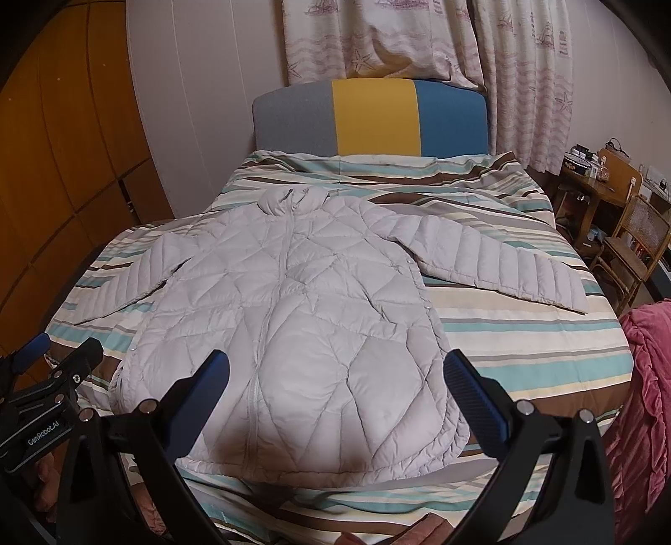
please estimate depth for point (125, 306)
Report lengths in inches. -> 17.5 in
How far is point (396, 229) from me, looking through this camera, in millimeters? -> 523 mm
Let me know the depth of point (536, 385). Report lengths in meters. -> 0.276 m
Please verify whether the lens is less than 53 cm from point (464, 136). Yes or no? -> No
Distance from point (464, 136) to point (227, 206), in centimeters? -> 111.0 cm
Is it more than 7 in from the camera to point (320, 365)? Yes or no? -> Yes
